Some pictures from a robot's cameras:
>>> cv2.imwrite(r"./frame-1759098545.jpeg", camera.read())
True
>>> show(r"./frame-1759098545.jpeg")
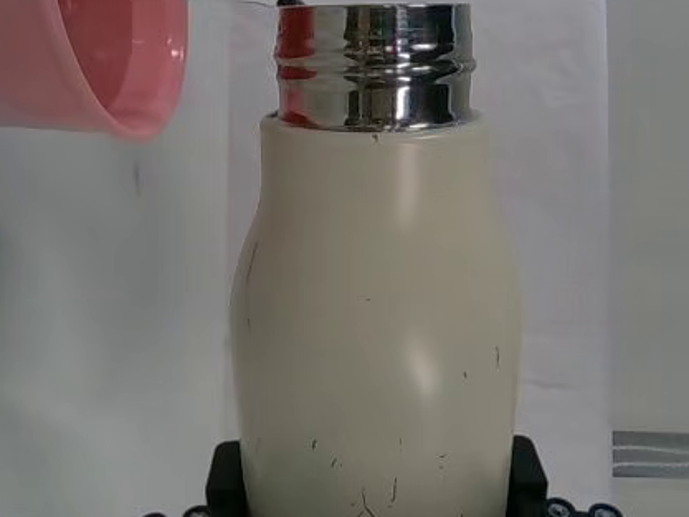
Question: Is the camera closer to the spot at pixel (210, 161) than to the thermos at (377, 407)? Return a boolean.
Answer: false

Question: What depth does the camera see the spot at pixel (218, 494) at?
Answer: approx. 15.7 cm

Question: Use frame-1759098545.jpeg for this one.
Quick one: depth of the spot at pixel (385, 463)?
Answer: approx. 13.9 cm

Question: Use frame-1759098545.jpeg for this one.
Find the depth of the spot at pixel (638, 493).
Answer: approx. 75.3 cm

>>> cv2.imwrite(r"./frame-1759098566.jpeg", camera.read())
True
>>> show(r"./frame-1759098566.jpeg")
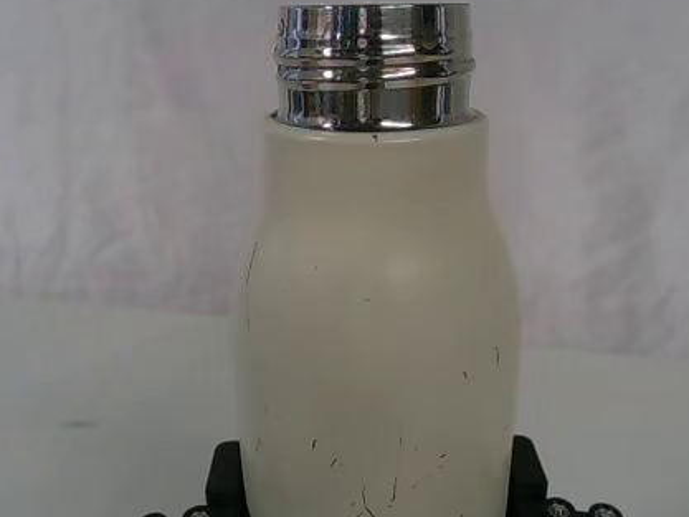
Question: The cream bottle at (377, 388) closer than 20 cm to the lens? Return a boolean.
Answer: true

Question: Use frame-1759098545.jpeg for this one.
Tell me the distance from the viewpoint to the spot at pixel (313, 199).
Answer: approx. 12.7 cm

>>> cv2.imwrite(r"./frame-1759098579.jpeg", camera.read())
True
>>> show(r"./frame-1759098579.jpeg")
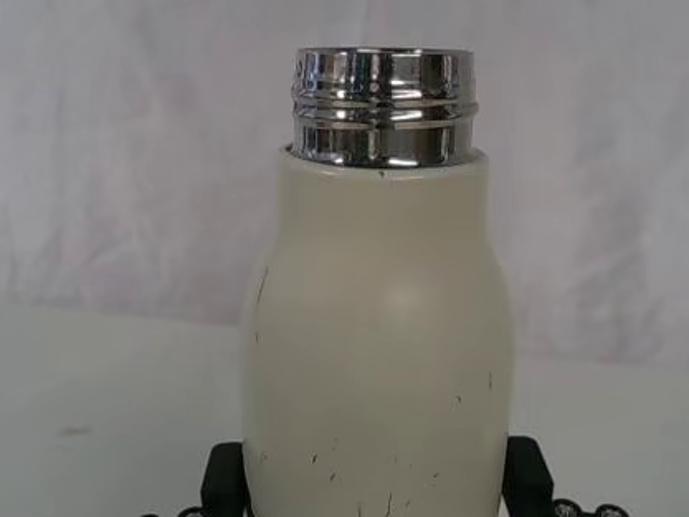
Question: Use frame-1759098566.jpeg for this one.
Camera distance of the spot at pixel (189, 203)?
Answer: approx. 58.7 cm

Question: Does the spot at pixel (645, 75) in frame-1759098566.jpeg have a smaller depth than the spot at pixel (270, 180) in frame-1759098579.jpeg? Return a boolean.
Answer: true

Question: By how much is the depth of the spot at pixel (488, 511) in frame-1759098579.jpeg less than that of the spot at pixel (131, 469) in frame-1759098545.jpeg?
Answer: 17.5 cm

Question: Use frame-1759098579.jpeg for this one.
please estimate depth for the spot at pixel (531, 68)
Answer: approx. 49.4 cm

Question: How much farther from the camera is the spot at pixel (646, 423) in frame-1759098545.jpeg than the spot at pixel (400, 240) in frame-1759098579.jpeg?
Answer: 61.9 cm

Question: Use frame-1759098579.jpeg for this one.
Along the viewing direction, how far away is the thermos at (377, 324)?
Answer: approx. 13.4 cm

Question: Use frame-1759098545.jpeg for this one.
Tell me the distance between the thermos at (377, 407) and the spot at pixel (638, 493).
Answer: approx. 74.5 cm

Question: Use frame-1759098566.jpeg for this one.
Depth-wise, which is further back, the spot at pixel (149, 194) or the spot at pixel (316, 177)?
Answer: the spot at pixel (149, 194)

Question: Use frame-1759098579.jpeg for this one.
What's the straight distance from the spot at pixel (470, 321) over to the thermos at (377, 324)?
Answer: approx. 2.1 cm

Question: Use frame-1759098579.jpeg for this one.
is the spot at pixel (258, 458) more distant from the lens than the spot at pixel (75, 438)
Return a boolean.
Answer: false

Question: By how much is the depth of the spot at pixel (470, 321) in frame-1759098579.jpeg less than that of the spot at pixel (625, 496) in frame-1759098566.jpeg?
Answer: 19.3 cm

